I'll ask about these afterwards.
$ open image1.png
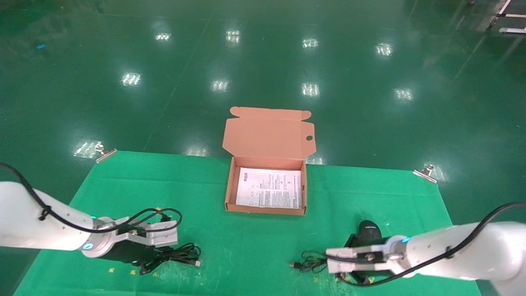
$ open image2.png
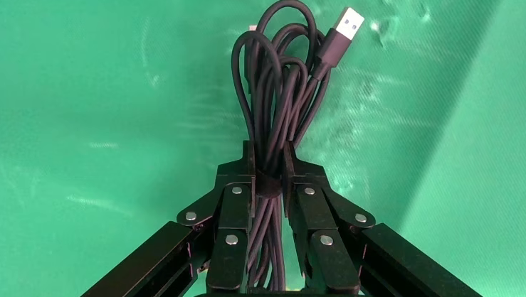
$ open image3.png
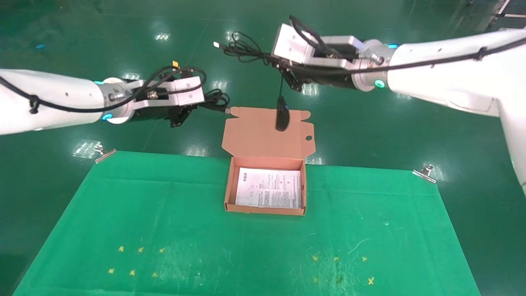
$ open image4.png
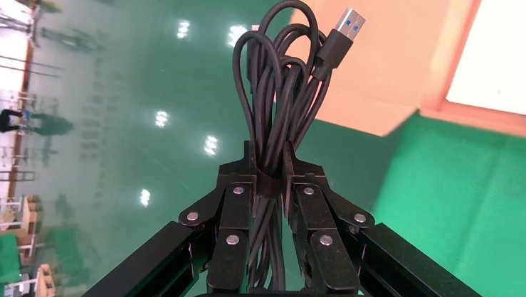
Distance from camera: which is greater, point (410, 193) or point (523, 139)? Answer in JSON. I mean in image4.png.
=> {"answer": "point (410, 193)"}
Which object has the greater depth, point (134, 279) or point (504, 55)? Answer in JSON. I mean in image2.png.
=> {"answer": "point (504, 55)"}
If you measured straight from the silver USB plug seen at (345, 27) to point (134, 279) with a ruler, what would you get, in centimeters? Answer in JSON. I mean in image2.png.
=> {"answer_cm": 15}
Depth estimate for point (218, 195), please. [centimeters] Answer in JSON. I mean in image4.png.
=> {"answer_cm": 12}
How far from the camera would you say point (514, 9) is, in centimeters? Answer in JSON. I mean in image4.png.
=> {"answer_cm": 32}
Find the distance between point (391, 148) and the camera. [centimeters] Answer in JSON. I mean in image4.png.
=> {"answer_cm": 40}
